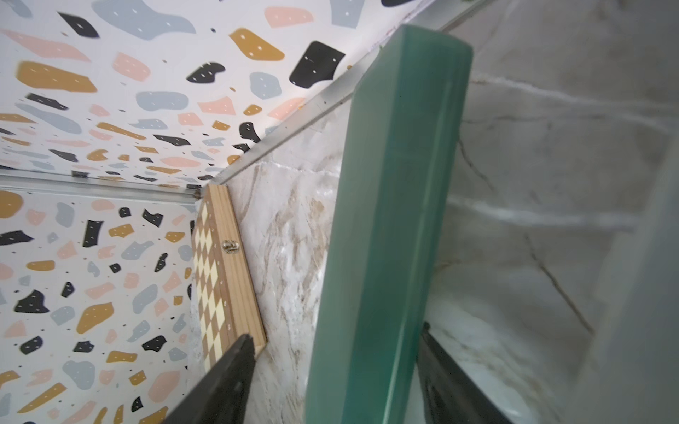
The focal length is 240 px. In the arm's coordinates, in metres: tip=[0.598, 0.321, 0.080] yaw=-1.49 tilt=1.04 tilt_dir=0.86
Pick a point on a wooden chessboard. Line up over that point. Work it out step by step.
Wooden chessboard: at (230, 317)
Spot straight below the gripper: (410, 324)
Gap right in the picture ≈ -0.188 m
Gap up in the picture ≈ -0.023 m (as if seen from straight overhead; perspective puts the point's pixel above the landing spot)
Picture right, in the arm's axes = (cos(yaw), sin(yaw)) = (cos(-1.49), sin(-1.49)) = (0.081, -0.997)
Picture up, in the arm's axes = (-sin(yaw), cos(yaw)) = (0.997, 0.081)
Move = gap right * picture right + gap up * picture up = -0.188 * (0.081, -0.997) + (-0.023) * (0.997, 0.081) = (-0.038, 0.186) m
Target = tip + move = (0.598, 0.321) + (-0.038, 0.186) = (0.560, 0.507) m
Length of the move = sqrt((-0.038)^2 + 0.186^2) = 0.190 m
Lined up already (within 0.02 m)? 0.190 >= 0.02, so no
